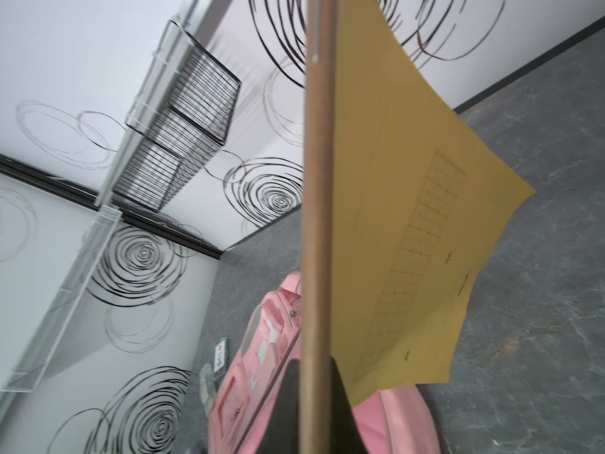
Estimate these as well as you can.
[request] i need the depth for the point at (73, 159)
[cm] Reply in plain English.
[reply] The point at (73, 159) lies at roughly 71.5 cm from the camera.
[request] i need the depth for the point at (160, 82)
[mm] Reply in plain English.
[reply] From the viewpoint of this photo, the point at (160, 82) is 469 mm away.
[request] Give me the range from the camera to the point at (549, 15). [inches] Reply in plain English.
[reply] The point at (549, 15) has a depth from the camera of 14.2 in.
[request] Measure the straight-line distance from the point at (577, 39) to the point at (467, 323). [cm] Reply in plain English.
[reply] Taking depth into account, the point at (577, 39) and the point at (467, 323) are 43.1 cm apart.
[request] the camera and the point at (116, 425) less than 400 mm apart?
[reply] No.
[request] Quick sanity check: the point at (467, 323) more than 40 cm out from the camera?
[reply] No.
